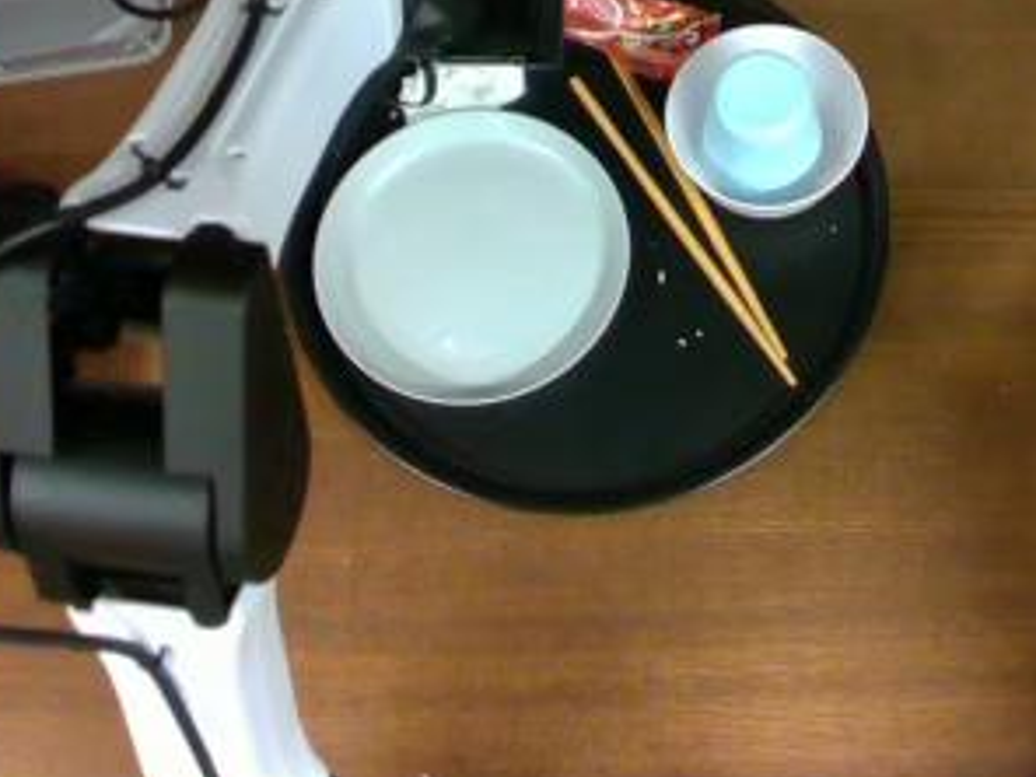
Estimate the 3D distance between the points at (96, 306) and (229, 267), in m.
0.075
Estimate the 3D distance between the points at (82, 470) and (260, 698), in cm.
15.0
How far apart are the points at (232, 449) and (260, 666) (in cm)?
15.1
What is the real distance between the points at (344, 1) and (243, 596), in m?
0.220
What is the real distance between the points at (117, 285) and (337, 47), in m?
0.129
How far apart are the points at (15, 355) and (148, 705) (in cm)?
16.1
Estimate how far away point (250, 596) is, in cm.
56.2
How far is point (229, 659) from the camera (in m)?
0.568
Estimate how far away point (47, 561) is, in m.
0.525
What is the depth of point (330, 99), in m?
0.607
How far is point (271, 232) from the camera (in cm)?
54.7
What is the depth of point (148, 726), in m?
0.589
